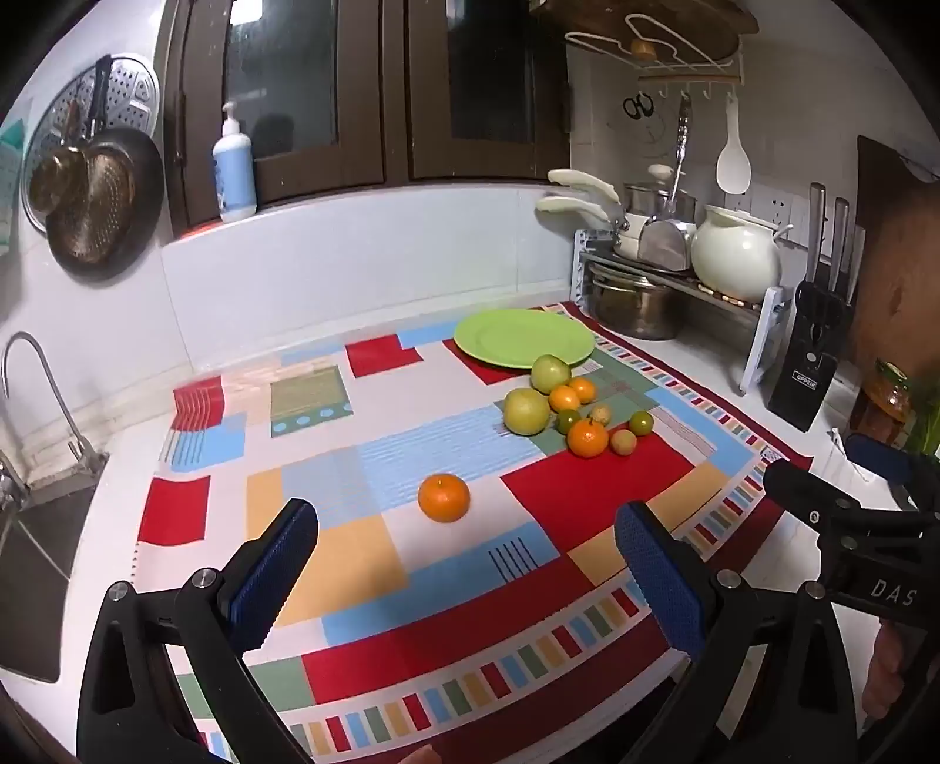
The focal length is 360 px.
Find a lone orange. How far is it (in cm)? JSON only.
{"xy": [444, 498], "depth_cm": 27.8}
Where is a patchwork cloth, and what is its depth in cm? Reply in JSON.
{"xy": [376, 565], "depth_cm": 25.3}
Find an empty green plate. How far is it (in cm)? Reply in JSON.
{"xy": [524, 338], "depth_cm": 57.8}
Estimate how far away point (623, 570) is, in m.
0.238
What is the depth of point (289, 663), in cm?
17.4
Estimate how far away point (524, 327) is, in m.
0.612
